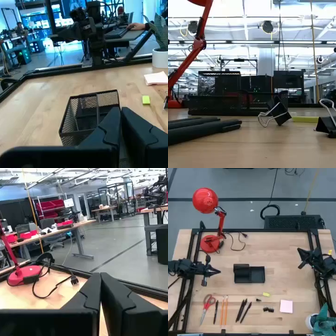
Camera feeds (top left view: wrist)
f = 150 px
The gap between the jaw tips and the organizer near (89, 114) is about 7.6 inches.
